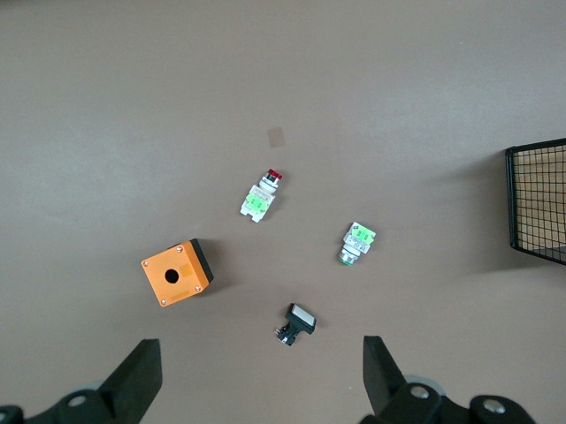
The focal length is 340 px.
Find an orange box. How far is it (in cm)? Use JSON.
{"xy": [178, 273], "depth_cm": 50.5}
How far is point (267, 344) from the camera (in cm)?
57.5
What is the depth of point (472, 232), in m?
0.535
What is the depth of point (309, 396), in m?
0.580
